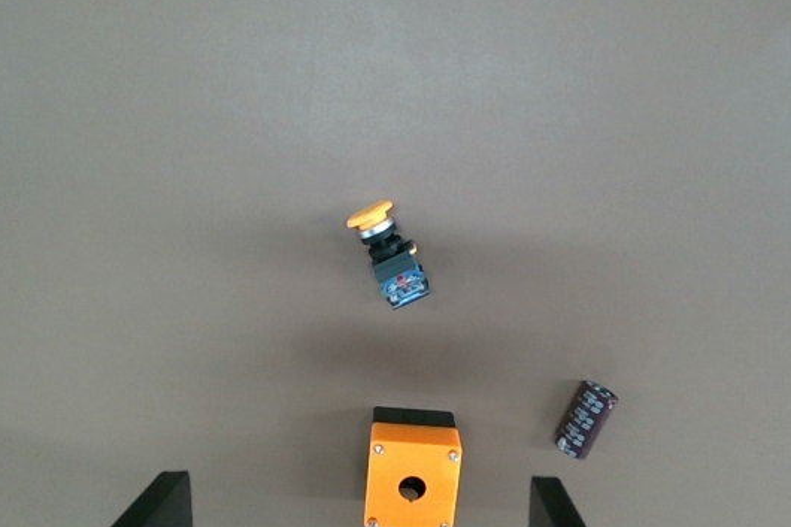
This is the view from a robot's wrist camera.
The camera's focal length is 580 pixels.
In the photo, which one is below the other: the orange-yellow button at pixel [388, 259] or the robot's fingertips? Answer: The robot's fingertips
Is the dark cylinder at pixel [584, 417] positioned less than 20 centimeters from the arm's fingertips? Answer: No
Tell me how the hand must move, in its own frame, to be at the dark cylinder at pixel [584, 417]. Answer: 16.6 centimeters right; 9.3 centimeters down; 31.2 centimeters forward
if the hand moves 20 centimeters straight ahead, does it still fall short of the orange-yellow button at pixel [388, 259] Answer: Yes
